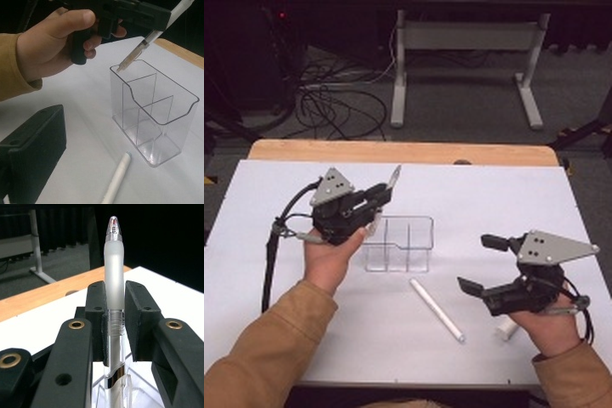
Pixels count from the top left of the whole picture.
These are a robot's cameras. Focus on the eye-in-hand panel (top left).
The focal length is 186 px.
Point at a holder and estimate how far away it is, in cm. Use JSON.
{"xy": [153, 123], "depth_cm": 21.7}
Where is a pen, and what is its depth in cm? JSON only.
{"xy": [144, 45], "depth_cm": 24.6}
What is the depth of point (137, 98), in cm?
29.2
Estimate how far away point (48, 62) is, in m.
0.280
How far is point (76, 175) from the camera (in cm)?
25.0
